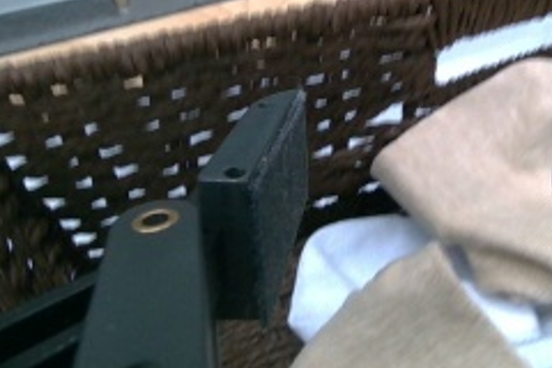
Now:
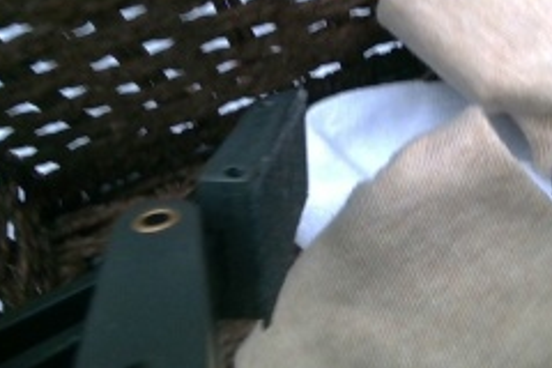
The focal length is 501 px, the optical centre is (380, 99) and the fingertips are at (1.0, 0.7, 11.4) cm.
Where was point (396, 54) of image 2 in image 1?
[380, 193]
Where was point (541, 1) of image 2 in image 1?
[484, 167]
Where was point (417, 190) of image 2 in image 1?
[393, 298]
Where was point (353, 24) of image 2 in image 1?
[352, 173]
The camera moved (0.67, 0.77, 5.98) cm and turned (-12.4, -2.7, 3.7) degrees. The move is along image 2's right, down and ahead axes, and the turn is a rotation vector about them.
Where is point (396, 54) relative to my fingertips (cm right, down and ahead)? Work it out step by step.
Match in image 1: (380, 193)
Lens distortion: small
With the camera's turn undone = (380, 193) rotated by (12.4, 2.7, -3.7) degrees = (406, 83)
Parallax in y = 83 - 54 = 29 px
Pixels from centre = 83 - 99 = -16 px
Depth = (focal length * move down - pixels from centre * move ahead) / parallax = (501 * 0.77 - (-16) * 5.98) / 29 = (385.77 - (-95.68)) / 29 = 481.45 / 29 = 16.6 cm
Right of the camera = (x - centre x) * depth / focal length = (396 - 380) * 16.6 / 501 = 0.5 cm
Down from the camera = (y - centre y) * depth / focal length = (54 - 99) * 16.6 / 501 = -1.5 cm
Offset = (right, down, depth) - fingertips = (0.5, -1.5, 16.6) - (1.0, 0.7, 11.4) = (-0.5, -2.2, 5.2) cm
Is that point where the fingertips would close? no
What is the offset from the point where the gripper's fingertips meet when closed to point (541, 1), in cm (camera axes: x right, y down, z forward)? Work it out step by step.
Match in image 1: (484, 167)
Lens distortion: small
With the camera's turn undone = (484, 167) rotated by (12.4, 2.7, -3.7) degrees = (509, 51)
Parallax in y = 51 - 1 = 50 px
Pixels from centre = 51 - 99 = -48 px
Depth = (focal length * move down - pixels from centre * move ahead) / parallax = (501 * 0.77 - (-48) * 5.98) / 50 = (385.77 - (-287.04)) / 50 = 672.81 / 50 = 13.5 cm
Right of the camera = (x - centre x) * depth / focal length = (541 - 380) * 13.5 / 501 = 4.3 cm
Down from the camera = (y - centre y) * depth / focal length = (1 - 99) * 13.5 / 501 = -2.6 cm
Offset = (right, down, depth) - fingertips = (4.3, -2.6, 13.5) - (1.0, 0.7, 11.4) = (3.3, -3.3, 2.1) cm
Is that point where the fingertips would close? no
